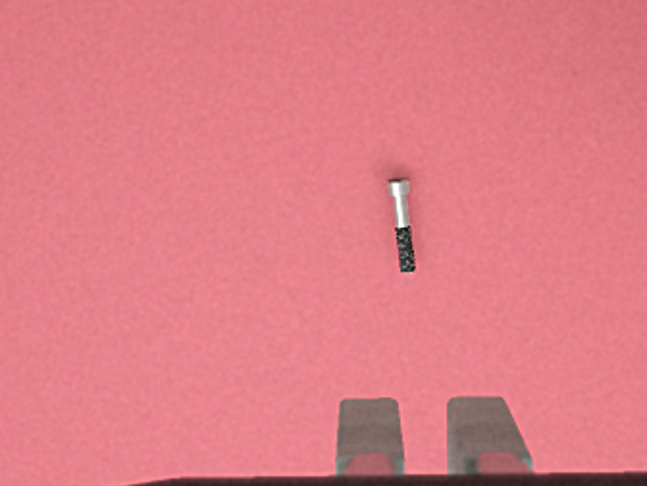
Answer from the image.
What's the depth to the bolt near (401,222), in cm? 39.2 centimetres
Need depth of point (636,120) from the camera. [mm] 390 millimetres
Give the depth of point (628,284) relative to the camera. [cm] 40.5 centimetres
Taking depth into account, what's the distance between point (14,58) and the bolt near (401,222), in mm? 196 millimetres
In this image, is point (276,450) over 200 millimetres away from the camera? yes
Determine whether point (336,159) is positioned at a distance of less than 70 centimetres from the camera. yes
